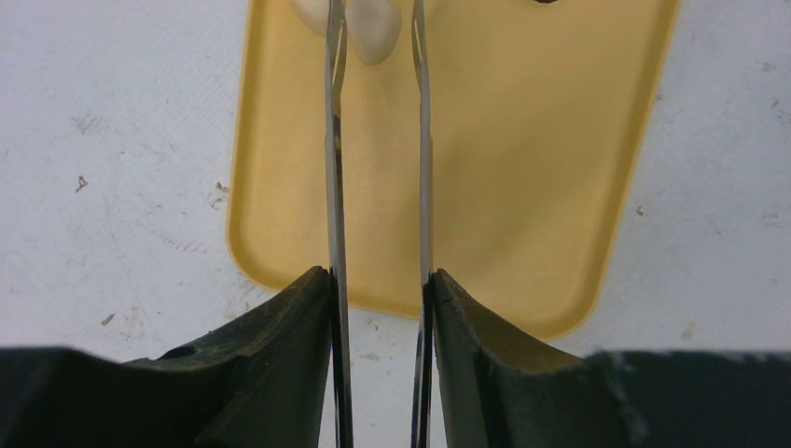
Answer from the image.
Q: The yellow tray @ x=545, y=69 closer than 80 millimetres to the fingertips?
A: no
